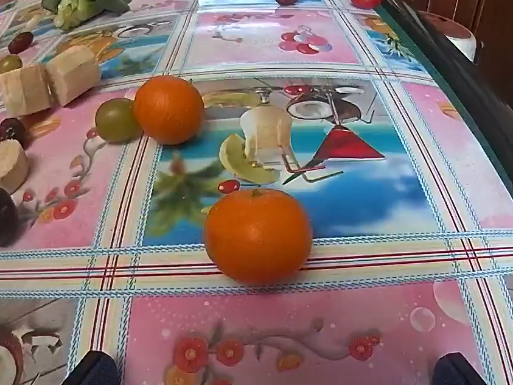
In reality, the orange at [256, 231] is 3.4 cm wide.
Looking at the green fruit at [117, 124] and the orange at [256, 231], the camera sits closer to the orange.
The direct distance between the green fruit at [117, 124] and the orange at [256, 231] works out to 11.0 cm.
